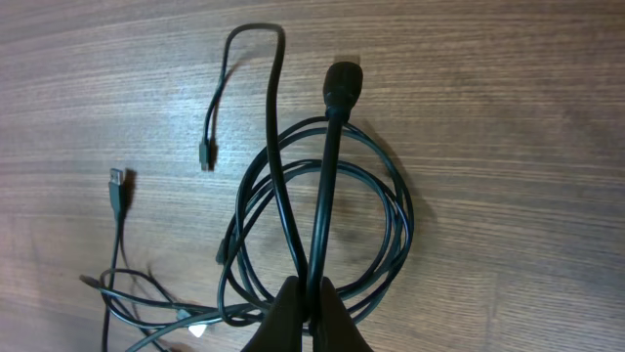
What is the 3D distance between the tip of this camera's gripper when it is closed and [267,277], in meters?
0.168

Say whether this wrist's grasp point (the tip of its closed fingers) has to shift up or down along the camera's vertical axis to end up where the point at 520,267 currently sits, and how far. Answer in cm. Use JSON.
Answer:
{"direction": "down", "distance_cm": 2.2}

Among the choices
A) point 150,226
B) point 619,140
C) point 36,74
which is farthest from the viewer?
point 36,74

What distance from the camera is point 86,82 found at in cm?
29.8

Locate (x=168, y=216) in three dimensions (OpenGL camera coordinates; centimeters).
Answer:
(-12.5, -3.7, -28.0)

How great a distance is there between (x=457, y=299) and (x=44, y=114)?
413 millimetres

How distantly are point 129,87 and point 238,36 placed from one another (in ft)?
0.385

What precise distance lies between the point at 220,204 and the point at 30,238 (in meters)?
0.255

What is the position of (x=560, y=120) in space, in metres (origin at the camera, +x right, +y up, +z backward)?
(0.144, 0.031, -0.180)

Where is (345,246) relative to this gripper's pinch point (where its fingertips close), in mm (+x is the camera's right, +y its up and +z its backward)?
(26, -17, -134)

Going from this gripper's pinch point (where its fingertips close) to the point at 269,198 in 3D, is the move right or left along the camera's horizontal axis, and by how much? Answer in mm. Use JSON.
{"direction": "left", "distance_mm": 29}

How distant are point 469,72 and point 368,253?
5.29 inches

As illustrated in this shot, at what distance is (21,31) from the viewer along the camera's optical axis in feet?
1.053

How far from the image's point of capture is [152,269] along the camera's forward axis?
11.49 inches

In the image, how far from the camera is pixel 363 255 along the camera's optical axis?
0.225 meters

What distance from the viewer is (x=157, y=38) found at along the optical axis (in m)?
0.266

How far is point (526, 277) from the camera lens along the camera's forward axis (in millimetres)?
193

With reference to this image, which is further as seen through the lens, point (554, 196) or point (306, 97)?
point (306, 97)

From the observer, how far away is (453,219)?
204mm

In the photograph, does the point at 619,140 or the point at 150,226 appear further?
the point at 150,226

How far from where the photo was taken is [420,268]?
0.213 metres

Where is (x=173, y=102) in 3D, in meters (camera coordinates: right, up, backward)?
(-0.115, 0.062, -0.267)

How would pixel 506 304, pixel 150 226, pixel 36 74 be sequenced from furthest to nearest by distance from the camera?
pixel 36 74 → pixel 150 226 → pixel 506 304

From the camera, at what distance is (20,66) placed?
327 mm

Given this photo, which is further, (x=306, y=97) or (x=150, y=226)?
(x=150, y=226)

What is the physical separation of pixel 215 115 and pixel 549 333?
27.3cm

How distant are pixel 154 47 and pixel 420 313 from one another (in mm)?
295
